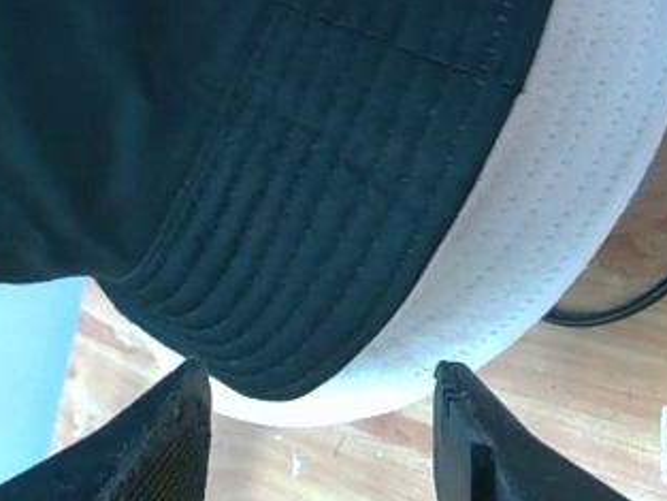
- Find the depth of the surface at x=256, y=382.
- That's 240 mm.
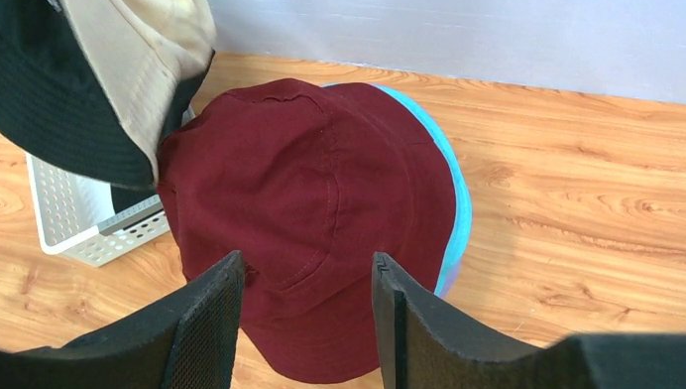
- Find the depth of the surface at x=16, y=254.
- That's 544 mm.
